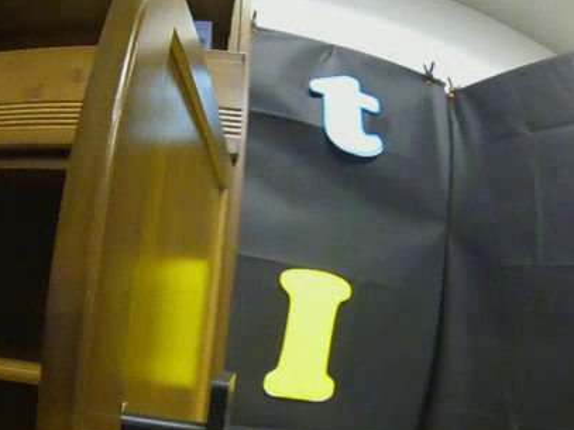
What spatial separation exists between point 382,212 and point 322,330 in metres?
0.352

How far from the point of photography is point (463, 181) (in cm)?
114.3

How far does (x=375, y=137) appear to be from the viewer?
3.760ft

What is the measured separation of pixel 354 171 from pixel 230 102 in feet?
2.293

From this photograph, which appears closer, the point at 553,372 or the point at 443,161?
the point at 553,372

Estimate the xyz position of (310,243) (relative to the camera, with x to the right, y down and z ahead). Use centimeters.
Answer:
(5.3, 6.9, 100.6)

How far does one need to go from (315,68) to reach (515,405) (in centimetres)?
102.8

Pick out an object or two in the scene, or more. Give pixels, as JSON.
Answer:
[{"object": "open door", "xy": [160, 310]}]

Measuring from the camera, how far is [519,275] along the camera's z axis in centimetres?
91.1

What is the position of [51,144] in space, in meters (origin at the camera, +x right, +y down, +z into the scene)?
(-0.207, -0.085, 0.374)

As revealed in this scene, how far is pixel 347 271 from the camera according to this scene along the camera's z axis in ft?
3.330

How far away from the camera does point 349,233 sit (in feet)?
3.409

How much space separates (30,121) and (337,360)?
0.831m

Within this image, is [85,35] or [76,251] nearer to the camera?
[76,251]

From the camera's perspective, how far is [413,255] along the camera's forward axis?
3.528 ft

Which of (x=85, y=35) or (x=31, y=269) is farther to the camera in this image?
(x=85, y=35)

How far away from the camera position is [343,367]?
37.88 inches

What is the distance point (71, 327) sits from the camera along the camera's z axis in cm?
12.0
